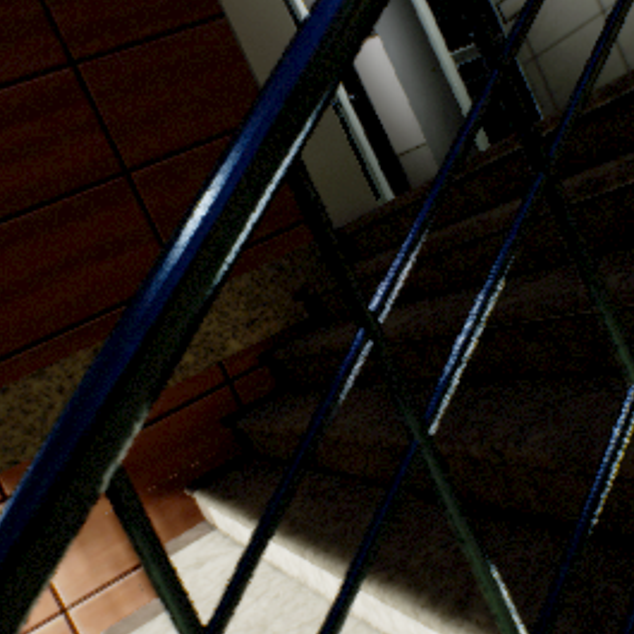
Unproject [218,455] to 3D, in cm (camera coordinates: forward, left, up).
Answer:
(330, 42, -60)

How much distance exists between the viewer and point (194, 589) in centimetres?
248

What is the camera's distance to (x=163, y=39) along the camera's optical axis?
3.40 metres

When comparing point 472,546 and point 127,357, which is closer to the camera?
point 127,357

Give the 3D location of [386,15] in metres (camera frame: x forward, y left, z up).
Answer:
(7.46, -0.67, 2.93)

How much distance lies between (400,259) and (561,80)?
6.15 metres

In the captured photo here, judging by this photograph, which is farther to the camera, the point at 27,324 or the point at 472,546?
the point at 27,324

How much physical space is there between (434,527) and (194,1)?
9.01ft

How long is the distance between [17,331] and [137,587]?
45.1 inches

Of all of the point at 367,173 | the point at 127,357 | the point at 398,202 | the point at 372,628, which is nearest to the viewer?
the point at 127,357

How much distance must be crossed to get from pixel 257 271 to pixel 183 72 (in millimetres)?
942

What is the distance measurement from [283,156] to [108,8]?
3.01 metres

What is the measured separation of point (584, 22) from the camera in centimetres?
585

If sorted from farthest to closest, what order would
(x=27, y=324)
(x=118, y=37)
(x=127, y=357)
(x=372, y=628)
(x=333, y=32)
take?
(x=118, y=37) → (x=27, y=324) → (x=372, y=628) → (x=333, y=32) → (x=127, y=357)

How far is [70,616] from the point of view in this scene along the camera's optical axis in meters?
3.02

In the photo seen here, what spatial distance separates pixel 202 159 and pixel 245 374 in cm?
97

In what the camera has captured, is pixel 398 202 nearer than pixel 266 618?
No

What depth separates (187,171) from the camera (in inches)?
133

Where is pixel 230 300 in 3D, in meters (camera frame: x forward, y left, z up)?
(3.36, 0.38, 0.08)

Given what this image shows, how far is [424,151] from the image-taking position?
387 inches

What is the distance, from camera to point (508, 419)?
151 cm

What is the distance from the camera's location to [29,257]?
310 cm

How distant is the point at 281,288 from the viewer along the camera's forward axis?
3446mm
